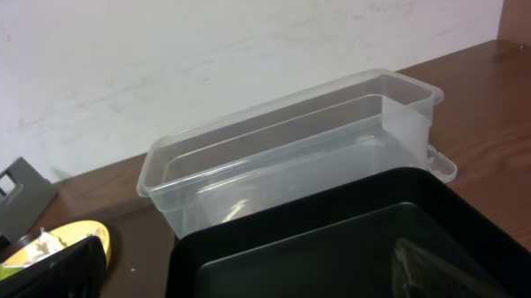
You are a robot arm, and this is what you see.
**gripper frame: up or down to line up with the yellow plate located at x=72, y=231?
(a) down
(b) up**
a

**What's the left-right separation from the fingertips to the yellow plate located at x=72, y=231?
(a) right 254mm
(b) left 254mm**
b

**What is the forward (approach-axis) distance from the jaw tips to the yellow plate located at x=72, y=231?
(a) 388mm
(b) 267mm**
b

